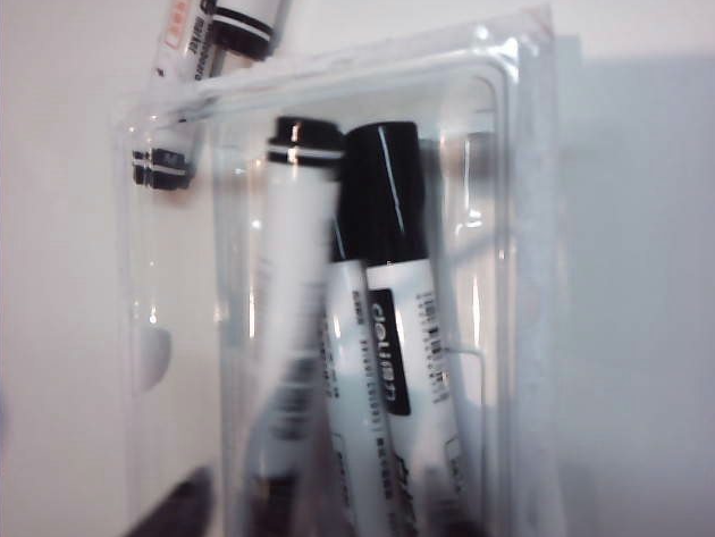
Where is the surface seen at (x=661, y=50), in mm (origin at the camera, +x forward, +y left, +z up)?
(102, -60, 43)

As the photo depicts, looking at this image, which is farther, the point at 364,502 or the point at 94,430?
the point at 94,430

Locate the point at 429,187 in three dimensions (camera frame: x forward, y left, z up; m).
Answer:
(0.123, -0.017, 0.019)

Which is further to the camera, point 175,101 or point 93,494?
point 93,494

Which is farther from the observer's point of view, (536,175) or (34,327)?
(34,327)

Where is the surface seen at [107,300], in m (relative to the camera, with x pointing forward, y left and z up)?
(0.181, 0.087, -0.011)

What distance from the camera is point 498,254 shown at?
0.117 m

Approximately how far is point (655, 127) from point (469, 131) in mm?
38

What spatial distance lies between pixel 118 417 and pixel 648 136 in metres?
0.179

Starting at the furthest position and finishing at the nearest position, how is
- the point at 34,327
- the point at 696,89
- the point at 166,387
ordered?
the point at 34,327 → the point at 166,387 → the point at 696,89

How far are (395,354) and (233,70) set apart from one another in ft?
0.314

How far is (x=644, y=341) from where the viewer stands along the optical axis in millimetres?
105

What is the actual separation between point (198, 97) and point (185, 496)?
108mm

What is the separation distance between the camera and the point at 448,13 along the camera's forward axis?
0.397 ft

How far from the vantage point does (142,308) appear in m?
0.173

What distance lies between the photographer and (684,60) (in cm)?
10.0

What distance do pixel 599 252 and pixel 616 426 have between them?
0.037 meters

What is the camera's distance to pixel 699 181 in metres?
0.100

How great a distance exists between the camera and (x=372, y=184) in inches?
4.35

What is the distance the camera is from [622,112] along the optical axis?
10.5 cm

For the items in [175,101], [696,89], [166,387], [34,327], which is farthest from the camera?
[34,327]

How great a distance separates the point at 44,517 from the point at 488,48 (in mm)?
230

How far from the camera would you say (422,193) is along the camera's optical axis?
0.366ft
